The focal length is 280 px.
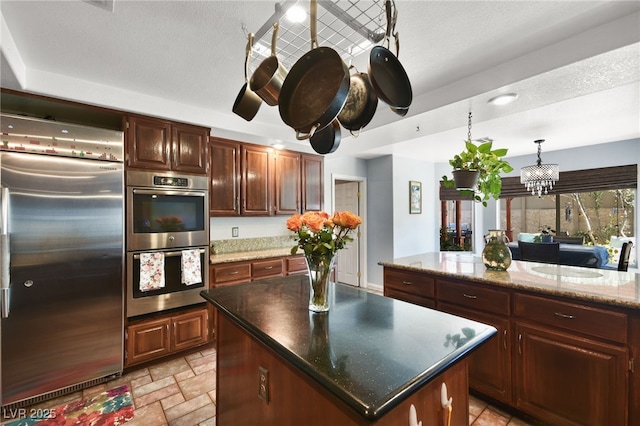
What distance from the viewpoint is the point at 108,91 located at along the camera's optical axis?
2408mm

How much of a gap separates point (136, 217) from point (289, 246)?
2.10m

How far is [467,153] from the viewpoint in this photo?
218cm

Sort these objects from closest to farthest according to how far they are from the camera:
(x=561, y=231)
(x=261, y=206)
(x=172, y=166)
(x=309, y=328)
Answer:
(x=309, y=328), (x=172, y=166), (x=261, y=206), (x=561, y=231)

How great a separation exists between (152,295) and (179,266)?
1.11 ft

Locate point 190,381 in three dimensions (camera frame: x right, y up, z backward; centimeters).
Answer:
(-113, -147, -245)

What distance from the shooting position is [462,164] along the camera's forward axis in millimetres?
2168

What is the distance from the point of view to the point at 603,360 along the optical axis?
1579 mm

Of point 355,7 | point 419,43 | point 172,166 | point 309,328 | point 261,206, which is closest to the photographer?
point 309,328

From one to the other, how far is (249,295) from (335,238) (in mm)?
695

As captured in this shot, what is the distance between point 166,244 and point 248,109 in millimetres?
1899

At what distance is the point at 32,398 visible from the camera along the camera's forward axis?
6.90ft

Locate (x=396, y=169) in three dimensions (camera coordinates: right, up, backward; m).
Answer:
(1.40, 0.79, -5.13)

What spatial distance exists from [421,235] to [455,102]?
12.0ft

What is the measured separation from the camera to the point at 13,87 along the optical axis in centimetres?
207

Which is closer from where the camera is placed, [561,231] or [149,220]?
[149,220]

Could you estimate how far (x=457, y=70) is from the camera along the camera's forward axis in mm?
2160

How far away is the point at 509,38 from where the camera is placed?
1.79 metres

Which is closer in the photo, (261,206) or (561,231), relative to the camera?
(261,206)

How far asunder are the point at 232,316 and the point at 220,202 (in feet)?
7.19

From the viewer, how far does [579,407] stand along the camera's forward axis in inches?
65.7

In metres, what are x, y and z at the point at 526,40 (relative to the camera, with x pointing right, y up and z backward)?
(1.32, 1.10, -1.80)

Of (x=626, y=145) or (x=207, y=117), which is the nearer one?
(x=207, y=117)
